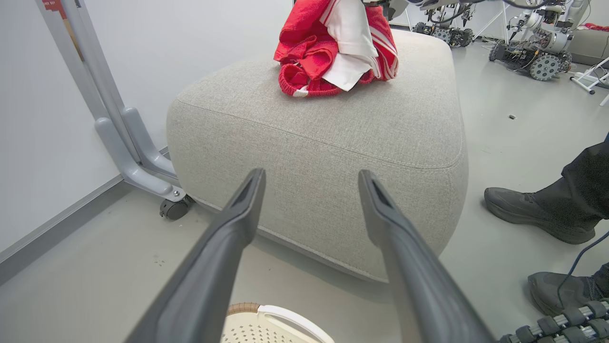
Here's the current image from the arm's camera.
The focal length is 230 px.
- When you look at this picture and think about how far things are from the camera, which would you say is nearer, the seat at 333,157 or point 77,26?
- The seat at 333,157.
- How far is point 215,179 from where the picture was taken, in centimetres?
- 43.3 cm.
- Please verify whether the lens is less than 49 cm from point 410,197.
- Yes.
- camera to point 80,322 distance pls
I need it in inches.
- 15.8 in.
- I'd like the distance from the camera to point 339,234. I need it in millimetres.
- 364 mm.
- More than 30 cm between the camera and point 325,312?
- Yes.
